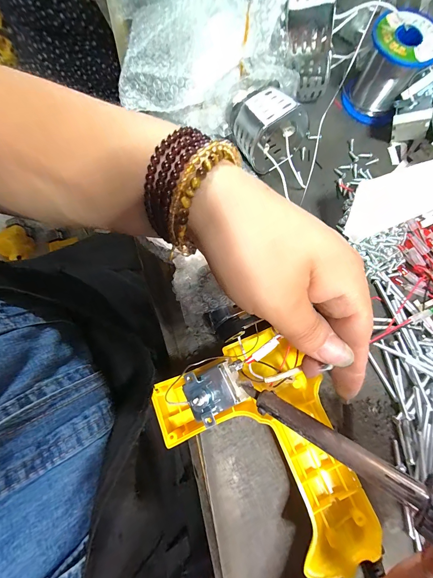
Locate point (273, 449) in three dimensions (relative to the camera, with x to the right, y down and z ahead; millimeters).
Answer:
(45, 125, 194)

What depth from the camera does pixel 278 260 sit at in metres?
0.10

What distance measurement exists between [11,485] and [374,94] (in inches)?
16.71

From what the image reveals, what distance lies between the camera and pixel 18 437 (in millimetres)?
128

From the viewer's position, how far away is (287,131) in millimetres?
225

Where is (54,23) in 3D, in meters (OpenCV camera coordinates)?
(-0.378, -0.627, 0.652)

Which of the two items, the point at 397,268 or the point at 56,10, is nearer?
the point at 397,268

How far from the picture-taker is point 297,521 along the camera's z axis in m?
0.18

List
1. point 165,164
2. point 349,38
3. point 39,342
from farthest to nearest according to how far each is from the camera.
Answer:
1. point 349,38
2. point 39,342
3. point 165,164

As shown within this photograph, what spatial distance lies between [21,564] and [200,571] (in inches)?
13.11

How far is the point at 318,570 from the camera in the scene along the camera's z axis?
0.475 ft

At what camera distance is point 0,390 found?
0.443 feet

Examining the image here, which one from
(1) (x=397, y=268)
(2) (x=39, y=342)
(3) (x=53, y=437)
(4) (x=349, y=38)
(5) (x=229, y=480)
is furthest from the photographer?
(4) (x=349, y=38)

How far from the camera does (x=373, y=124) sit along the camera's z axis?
0.911 ft

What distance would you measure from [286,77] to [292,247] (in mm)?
198

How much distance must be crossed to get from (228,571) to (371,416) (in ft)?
0.49

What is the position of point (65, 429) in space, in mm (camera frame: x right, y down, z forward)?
(-81, 77, 144)

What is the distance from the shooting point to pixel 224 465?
192mm

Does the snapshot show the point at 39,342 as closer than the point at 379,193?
Yes

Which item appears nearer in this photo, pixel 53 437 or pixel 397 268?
pixel 53 437

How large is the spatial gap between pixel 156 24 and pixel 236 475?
15.51 inches

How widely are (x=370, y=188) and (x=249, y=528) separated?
0.27m

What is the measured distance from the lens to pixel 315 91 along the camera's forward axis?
265 mm
